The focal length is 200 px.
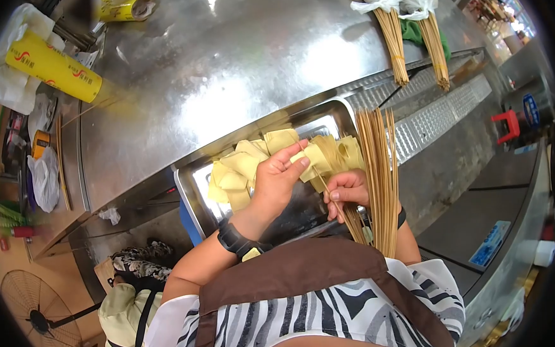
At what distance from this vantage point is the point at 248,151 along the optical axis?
0.376 metres

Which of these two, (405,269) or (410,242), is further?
(410,242)

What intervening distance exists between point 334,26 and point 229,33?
0.224 m

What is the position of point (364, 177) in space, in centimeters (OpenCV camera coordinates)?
(14.3, 0.8, 30.1)

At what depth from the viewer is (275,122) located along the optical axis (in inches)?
15.53

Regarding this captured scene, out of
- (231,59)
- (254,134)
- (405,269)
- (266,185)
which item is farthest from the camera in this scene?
(254,134)

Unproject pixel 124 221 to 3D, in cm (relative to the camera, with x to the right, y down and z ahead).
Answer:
(-104.8, 35.1, 101.0)

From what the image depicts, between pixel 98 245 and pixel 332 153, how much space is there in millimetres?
2131

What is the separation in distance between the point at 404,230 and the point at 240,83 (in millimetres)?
413

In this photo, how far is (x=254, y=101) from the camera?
0.306 m

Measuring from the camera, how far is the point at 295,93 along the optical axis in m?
0.303

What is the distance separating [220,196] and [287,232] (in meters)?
0.169

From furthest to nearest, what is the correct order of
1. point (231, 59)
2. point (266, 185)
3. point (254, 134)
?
point (254, 134)
point (231, 59)
point (266, 185)

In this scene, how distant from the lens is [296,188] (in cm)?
42.4

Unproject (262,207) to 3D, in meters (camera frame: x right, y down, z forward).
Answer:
(-0.022, 0.050, 0.281)

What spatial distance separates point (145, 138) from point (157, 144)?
0.128 ft

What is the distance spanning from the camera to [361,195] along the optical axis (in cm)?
29.3

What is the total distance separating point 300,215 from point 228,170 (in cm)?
18.6

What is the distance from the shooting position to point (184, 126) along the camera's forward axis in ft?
1.032

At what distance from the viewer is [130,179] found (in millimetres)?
317

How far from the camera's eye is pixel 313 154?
11.95 inches

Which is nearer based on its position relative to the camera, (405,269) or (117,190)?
(405,269)
